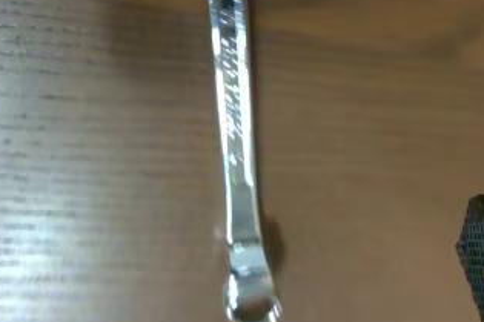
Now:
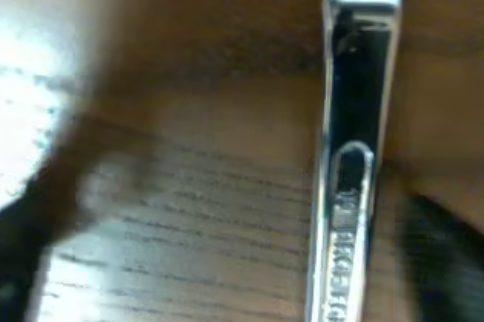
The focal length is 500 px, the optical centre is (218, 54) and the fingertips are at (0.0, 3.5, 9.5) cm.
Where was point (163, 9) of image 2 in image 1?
out of view
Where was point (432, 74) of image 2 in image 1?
out of view
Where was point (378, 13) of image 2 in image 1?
out of view
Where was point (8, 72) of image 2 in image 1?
out of view
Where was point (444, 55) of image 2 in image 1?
out of view
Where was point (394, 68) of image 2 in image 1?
out of view
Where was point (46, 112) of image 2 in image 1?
out of view
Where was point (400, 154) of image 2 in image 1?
out of view
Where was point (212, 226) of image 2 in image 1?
[148, 60]
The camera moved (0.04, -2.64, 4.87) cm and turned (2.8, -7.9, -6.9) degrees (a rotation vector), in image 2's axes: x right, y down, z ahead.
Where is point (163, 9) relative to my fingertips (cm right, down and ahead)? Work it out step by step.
Match in image 1: out of view, so can't triangulate
Depth ≈ 8.6 cm
Right of the camera = (x - centre x) · depth / focal length = (163 - 218) · 8.6 / 500 = -0.9 cm
Down from the camera = (y - centre y) · depth / focal length = (9 - 54) · 8.6 / 500 = -0.8 cm
From the fingertips = (right, down, depth) - fingertips = (-0.9, -0.8, 8.6) - (0.0, 3.5, 9.5) = (-0.9, -4.3, -0.9) cm
Between the fingers? no
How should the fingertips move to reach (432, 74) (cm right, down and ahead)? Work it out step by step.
Match in image 1: out of view, so can't triangulate
Depth ≈ 8.8 cm
Right of the camera = (x - centre x) · depth / focal length = (432 - 218) · 8.8 / 500 = 3.8 cm
Down from the camera = (y - centre y) · depth / focal length = (74 - 54) · 8.8 / 500 = 0.4 cm
From the fingertips = (right, down, depth) - fingertips = (3.8, 0.4, 8.8) - (0.0, 3.5, 9.5) = (3.8, -3.1, -0.7) cm
Between the fingers? no
